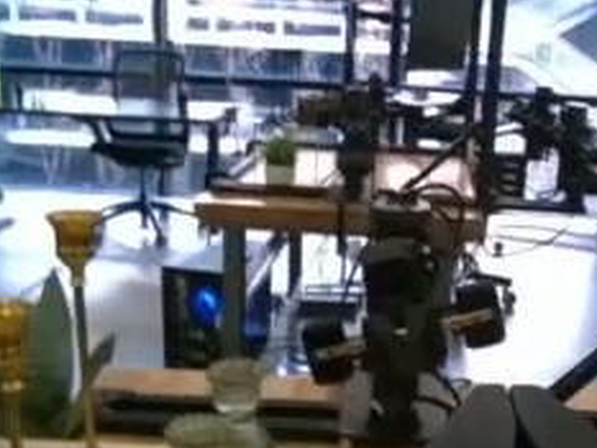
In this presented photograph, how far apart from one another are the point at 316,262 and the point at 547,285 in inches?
54.71

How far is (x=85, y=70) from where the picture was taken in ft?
16.025

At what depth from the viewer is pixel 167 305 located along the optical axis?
2.964 metres

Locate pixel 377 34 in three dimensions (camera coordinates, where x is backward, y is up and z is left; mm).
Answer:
(-4629, 1036, -453)

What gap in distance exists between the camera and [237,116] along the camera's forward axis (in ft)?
15.683

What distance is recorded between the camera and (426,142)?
2956mm

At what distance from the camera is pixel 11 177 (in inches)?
200.91

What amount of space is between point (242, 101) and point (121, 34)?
29.02 inches

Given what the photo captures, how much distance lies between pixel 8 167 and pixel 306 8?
75.98 inches

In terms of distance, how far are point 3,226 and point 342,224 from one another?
3.205 m

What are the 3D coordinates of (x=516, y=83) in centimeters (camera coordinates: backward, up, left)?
(-481.3, 83.1, -128.7)

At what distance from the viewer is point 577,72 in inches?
187.15

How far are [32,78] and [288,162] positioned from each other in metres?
2.953

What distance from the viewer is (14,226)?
15.897 ft

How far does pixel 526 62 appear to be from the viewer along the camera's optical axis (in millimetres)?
4790

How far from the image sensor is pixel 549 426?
0.087m

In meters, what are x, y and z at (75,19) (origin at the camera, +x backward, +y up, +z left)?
(-4.861, 1.106, 1.179)

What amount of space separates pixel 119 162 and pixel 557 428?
4.759m
